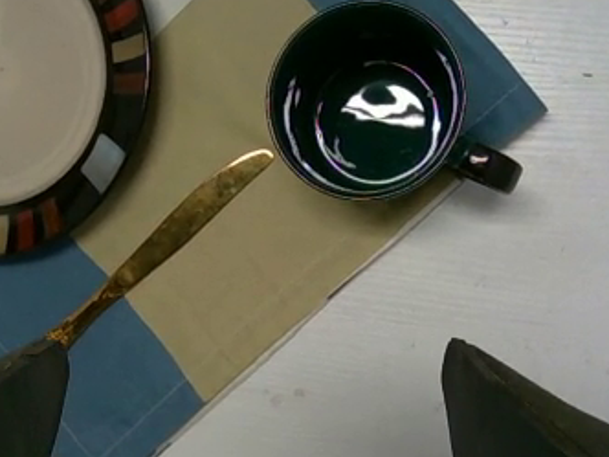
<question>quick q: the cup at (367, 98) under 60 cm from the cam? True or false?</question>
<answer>True.</answer>
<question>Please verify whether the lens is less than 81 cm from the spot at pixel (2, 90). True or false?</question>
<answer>True.</answer>
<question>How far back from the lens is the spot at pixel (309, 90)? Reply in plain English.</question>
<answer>In this image, the depth of the spot at pixel (309, 90) is roughly 38.1 cm.</answer>
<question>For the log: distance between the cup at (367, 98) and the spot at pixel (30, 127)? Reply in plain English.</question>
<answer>The cup at (367, 98) and the spot at pixel (30, 127) are 20.3 cm apart.</answer>
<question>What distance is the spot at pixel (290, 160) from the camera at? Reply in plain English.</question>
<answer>The camera sees the spot at pixel (290, 160) at a depth of 33.2 cm.</answer>
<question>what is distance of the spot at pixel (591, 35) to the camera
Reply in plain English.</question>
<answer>The camera depth at the spot at pixel (591, 35) is 38.8 cm.</answer>
